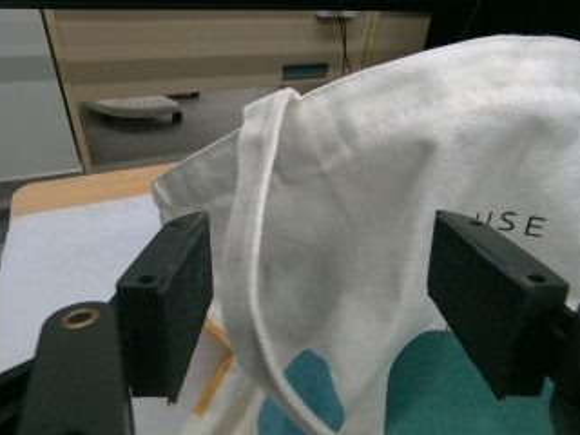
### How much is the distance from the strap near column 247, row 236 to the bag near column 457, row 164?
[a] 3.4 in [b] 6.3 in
[a]

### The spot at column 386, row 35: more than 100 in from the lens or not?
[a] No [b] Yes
[a]

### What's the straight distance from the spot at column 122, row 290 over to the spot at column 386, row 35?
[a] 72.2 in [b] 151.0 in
[a]

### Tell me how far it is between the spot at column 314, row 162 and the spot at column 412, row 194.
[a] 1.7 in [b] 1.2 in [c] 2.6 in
[a]

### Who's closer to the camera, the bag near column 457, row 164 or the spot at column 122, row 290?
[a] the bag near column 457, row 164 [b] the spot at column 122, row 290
[b]

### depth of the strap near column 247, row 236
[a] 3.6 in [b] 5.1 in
[b]

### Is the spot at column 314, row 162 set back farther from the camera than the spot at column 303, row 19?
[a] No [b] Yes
[a]

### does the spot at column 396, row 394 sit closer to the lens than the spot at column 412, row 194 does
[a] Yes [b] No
[b]

